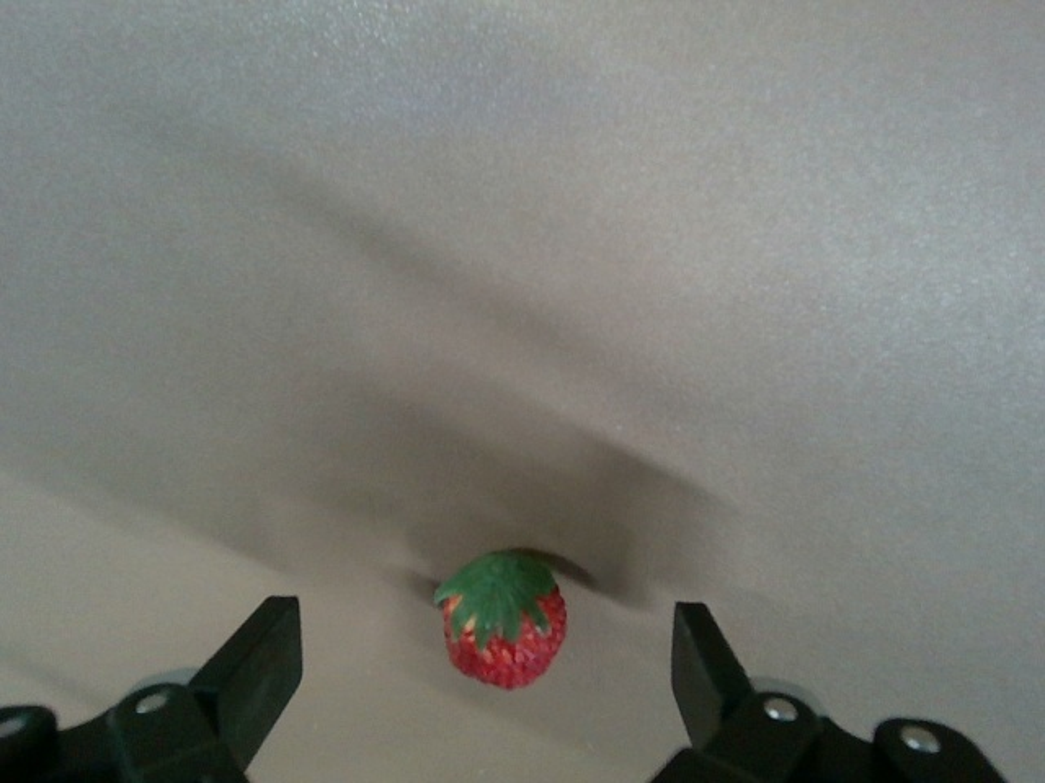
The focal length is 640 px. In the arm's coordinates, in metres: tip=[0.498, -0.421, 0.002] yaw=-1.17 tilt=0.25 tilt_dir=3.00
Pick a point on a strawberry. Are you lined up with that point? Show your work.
Strawberry: pixel (502, 604)
Spot straight below the gripper: (487, 637)
Error right in the image ~ 0.006 m
Error up in the image ~ 0.016 m
Image right, in the arm's axes = (cos(yaw), sin(yaw)) = (cos(-1.17), sin(-1.17)) = (0.390, -0.921)
Image up, in the arm's axes = (-sin(yaw), cos(yaw)) = (0.921, 0.390)
Move = error right * image right + error up * image up = 0.006 * (0.390, -0.921) + 0.016 * (0.921, 0.390) = (0.017, 0.001) m
Goal = tip + move = (0.498, -0.421) + (0.017, 0.001) = (0.515, -0.420) m
Distance to move = sqrt(0.017**2 + 0.001**2) = 0.017 m
Lined up (within 0.02 m)? 0.017 < 0.02, so yes
